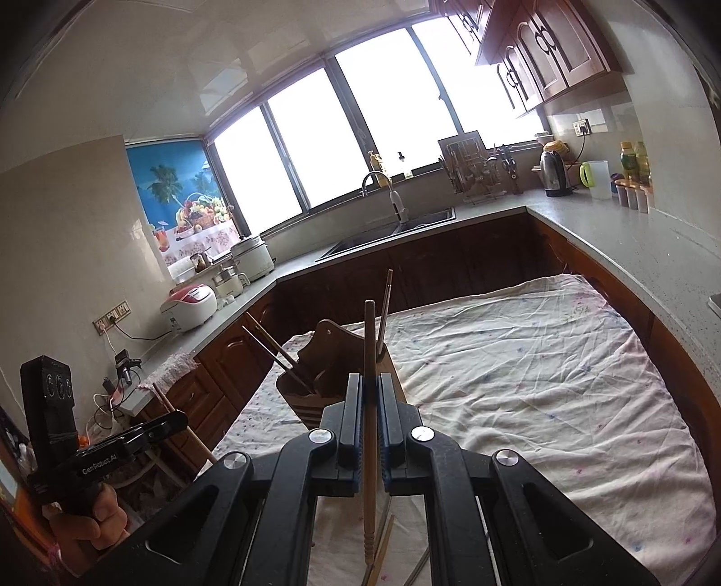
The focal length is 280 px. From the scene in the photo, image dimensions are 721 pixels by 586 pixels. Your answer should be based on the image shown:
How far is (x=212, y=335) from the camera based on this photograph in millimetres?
1131

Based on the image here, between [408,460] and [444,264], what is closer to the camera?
[408,460]

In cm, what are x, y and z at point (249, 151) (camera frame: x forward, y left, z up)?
(199.7, 102.2, 138.2)

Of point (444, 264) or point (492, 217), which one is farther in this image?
point (444, 264)

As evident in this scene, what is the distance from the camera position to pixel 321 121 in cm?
176.8

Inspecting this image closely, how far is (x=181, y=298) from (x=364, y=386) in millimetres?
1489

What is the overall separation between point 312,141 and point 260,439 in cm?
211.7

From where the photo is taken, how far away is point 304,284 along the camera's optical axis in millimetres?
1560

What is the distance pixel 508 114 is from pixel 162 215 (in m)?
2.548

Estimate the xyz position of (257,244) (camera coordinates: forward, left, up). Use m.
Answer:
(1.839, 0.780, 0.458)

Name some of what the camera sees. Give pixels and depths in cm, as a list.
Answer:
- holder [325,374]: 33.8 cm

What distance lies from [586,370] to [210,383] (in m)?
1.284

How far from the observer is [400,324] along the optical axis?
63.0cm

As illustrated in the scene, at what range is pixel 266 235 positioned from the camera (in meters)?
2.179

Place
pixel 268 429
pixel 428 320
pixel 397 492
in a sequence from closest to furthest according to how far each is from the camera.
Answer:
pixel 397 492 → pixel 268 429 → pixel 428 320

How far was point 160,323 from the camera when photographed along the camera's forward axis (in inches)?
52.39

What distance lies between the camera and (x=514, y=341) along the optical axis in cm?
44.4

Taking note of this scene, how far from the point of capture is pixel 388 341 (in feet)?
1.984
